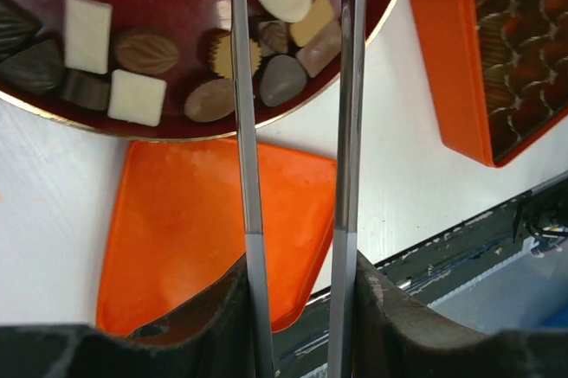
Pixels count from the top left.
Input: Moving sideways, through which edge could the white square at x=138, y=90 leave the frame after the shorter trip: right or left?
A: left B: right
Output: A
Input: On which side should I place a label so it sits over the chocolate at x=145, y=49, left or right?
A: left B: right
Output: A
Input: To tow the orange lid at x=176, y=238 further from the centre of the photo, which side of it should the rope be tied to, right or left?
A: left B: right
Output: A
